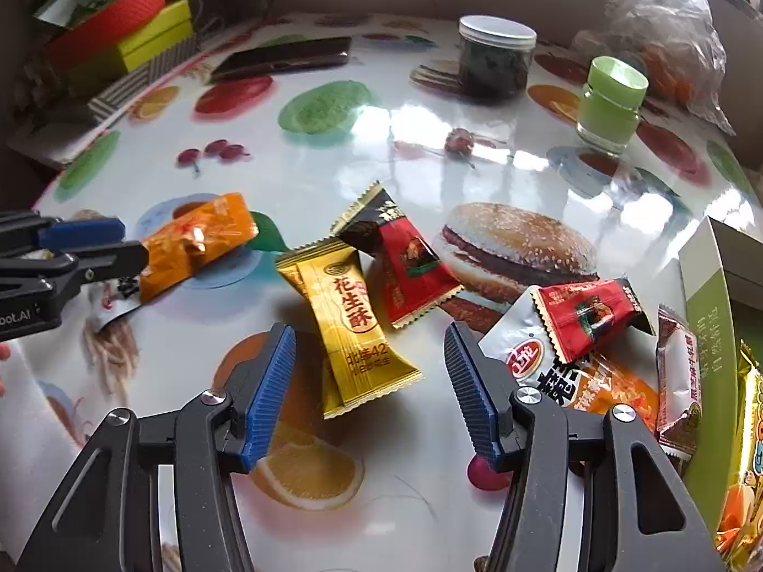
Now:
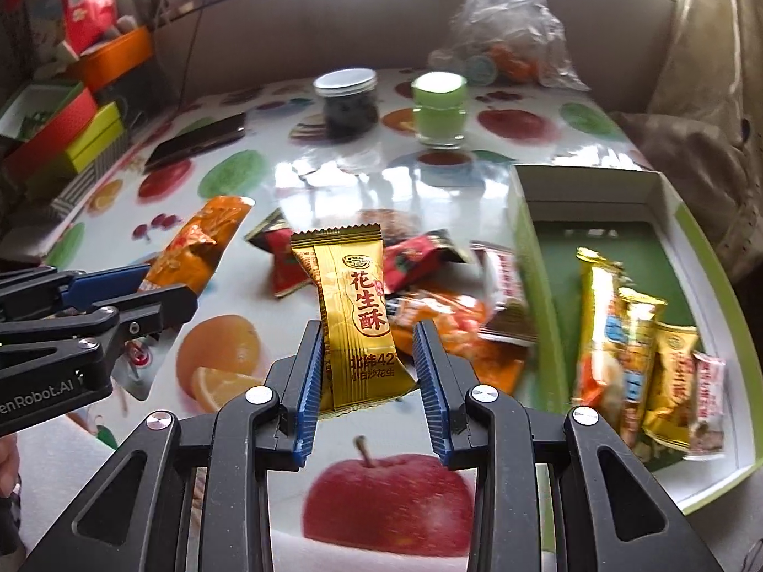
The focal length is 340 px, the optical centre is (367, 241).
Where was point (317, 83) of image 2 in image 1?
[464, 22]
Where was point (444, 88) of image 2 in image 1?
[628, 83]
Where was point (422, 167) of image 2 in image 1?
[581, 167]
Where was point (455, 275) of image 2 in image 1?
[629, 345]
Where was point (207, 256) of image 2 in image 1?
moved
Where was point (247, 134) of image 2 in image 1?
[350, 62]
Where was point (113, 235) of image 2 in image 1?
[152, 154]
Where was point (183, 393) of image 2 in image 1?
hidden
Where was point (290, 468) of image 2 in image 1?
on the gripper
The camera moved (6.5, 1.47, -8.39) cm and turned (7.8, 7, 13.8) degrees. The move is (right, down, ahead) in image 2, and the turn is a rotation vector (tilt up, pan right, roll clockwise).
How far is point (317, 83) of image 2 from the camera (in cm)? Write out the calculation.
In image 1: (464, 22)
Lens distortion: too large to triangulate
Estimated depth ≈ 35.3 cm
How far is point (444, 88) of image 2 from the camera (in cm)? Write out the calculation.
In image 1: (628, 83)
Lens distortion: too large to triangulate
Estimated depth ≈ 29.3 cm
